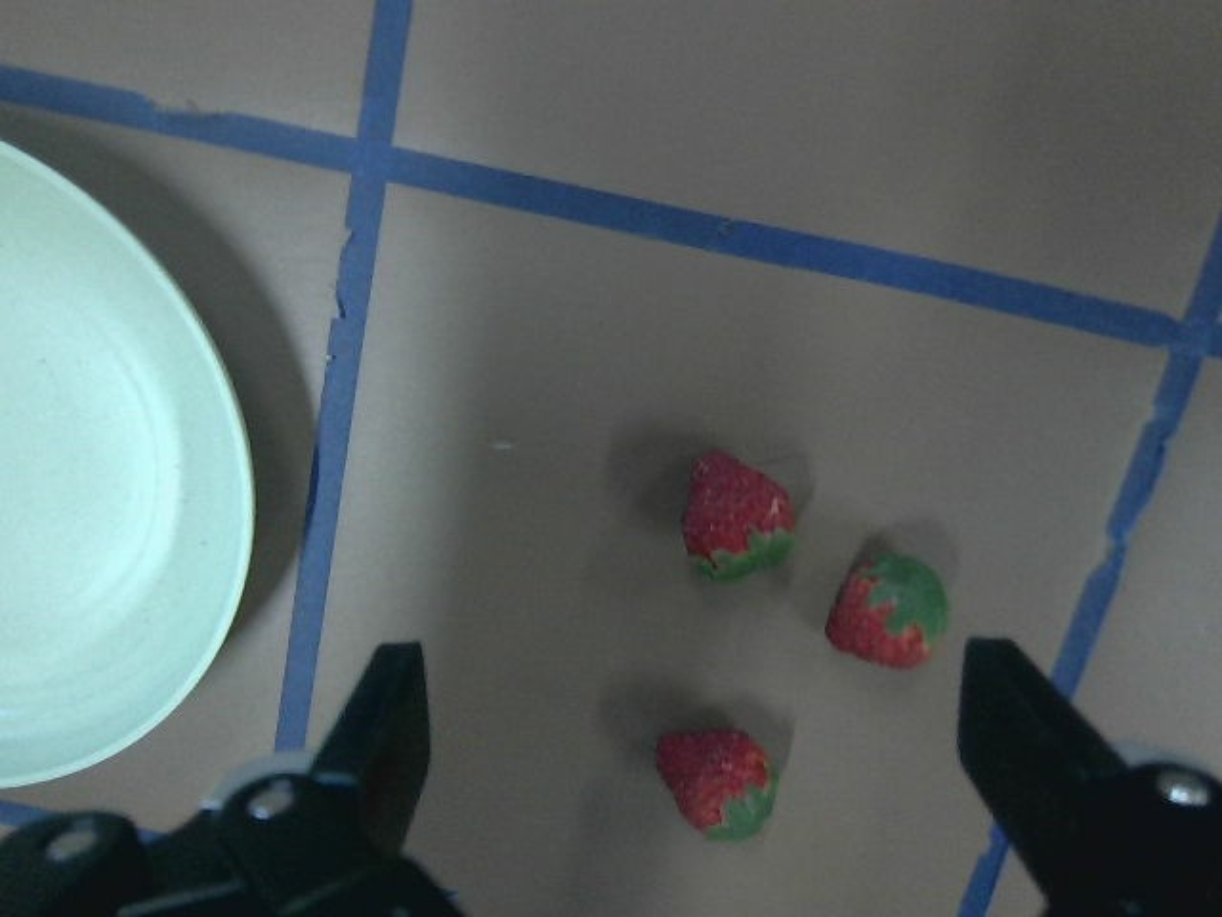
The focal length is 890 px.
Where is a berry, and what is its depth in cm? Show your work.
Location: (718, 780)
Opposite edges: (665, 784), (776, 784)
Apparent span = 776 - 665 = 111 px
Real span: about 3.4 cm
Distance from the camera = focal length * real span / apparent span = 890 * 3.4 / 111 = 27.3 cm
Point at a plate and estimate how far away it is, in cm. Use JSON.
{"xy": [96, 478], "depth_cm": 26.6}
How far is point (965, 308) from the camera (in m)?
0.254
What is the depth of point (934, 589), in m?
0.254
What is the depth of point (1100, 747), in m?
0.113
